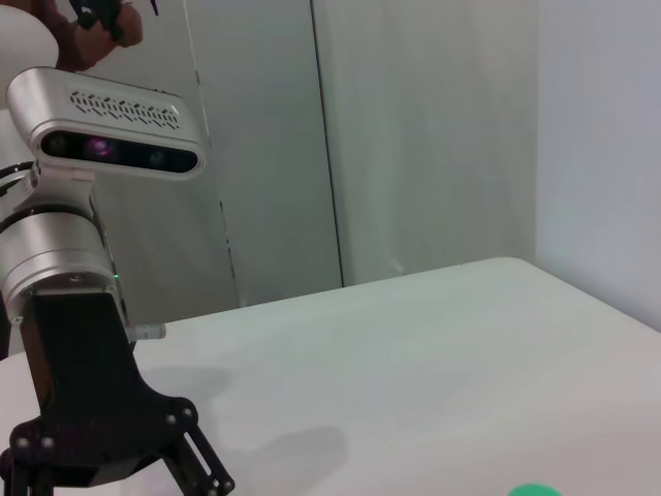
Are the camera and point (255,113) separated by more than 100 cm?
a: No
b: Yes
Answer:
b
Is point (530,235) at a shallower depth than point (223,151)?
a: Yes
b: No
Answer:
a
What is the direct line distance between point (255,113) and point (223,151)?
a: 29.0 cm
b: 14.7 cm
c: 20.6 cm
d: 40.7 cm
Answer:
b
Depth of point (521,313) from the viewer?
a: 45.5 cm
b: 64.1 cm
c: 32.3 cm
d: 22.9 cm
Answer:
b
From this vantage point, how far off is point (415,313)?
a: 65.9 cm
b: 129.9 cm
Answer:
a
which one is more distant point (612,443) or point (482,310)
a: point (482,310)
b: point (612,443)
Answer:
a
